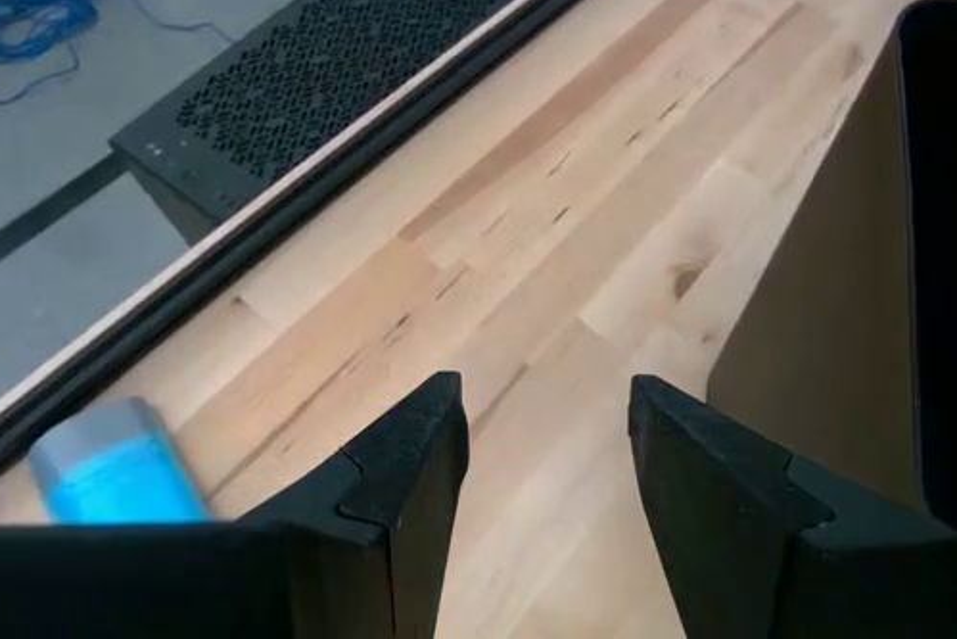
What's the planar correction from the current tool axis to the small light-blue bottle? 215 millimeters left / 145 millimeters down.
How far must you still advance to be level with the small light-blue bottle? 184 millimeters.
